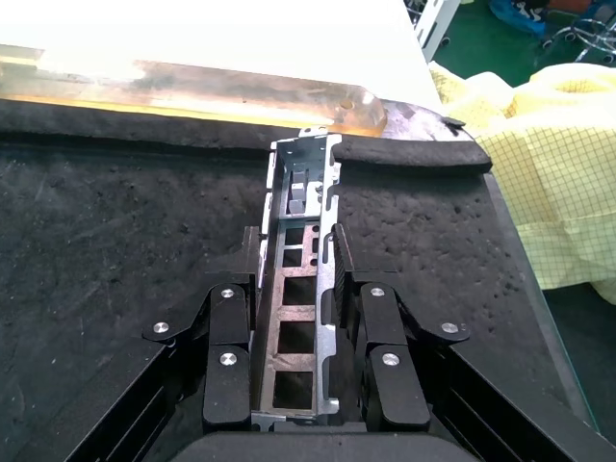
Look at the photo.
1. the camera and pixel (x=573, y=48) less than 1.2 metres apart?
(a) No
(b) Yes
a
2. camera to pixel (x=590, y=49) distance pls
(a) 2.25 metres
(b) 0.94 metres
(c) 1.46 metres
a
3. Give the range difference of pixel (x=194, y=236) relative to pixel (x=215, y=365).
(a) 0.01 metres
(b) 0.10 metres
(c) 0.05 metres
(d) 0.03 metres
b
